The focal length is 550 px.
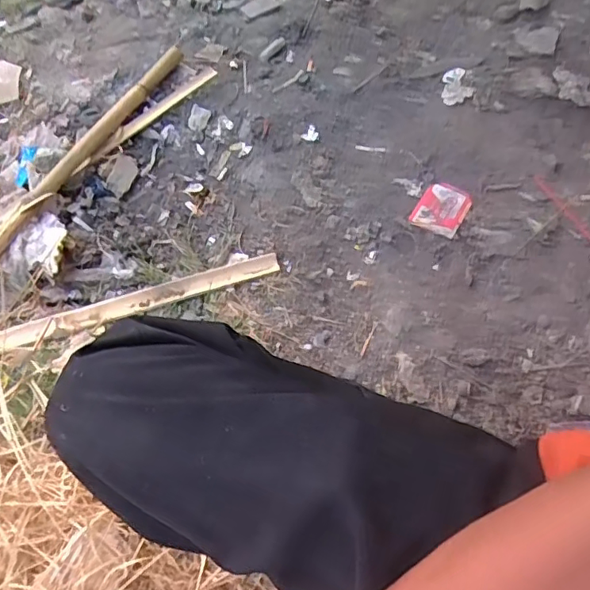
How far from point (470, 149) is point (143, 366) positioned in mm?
763

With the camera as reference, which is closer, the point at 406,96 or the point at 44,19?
the point at 406,96

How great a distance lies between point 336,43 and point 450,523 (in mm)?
1113

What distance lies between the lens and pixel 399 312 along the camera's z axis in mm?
803

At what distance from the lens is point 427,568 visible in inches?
11.91

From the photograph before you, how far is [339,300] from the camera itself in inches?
32.38

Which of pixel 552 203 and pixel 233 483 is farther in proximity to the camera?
pixel 552 203

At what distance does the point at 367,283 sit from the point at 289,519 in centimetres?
52.8

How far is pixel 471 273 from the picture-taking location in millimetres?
838

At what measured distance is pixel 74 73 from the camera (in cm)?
115.6

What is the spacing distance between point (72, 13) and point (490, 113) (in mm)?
995

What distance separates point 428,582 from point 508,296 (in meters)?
0.59

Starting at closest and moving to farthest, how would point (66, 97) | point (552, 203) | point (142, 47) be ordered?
point (552, 203), point (66, 97), point (142, 47)

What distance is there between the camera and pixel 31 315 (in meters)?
0.84

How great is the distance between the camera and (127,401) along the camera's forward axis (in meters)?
0.38

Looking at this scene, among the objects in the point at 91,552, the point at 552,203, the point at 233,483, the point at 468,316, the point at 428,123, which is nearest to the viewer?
the point at 233,483

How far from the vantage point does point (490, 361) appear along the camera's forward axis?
0.76m

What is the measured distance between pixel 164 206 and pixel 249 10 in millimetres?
616

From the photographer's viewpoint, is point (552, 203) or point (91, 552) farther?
point (552, 203)

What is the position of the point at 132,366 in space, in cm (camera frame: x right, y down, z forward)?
(-12.3, 5.4, 41.1)

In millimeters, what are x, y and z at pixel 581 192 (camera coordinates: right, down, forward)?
(478, -171, 911)

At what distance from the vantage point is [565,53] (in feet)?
3.56

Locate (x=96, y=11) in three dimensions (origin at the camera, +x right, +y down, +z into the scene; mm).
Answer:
(-476, -679, 1307)
